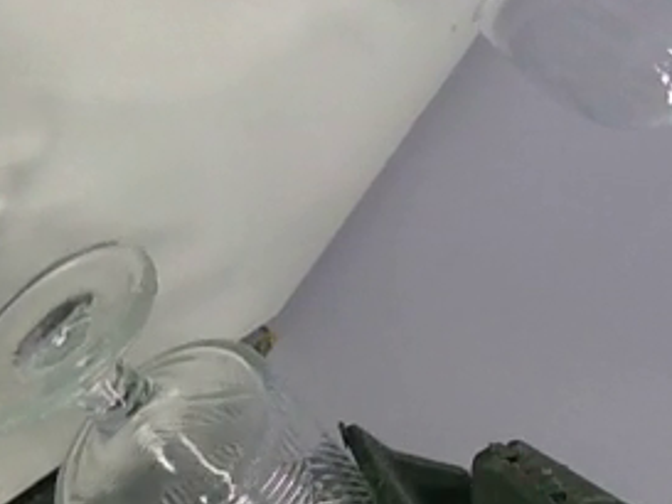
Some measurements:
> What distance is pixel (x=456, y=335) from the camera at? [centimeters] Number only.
94.5
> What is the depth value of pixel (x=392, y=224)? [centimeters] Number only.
94.5
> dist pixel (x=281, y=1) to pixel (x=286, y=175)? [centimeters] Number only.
20.2
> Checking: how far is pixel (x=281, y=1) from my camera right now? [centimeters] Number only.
32.8
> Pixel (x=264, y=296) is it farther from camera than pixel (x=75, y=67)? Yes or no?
Yes
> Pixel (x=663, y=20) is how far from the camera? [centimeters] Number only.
38.6
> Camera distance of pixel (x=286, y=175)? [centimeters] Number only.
52.6
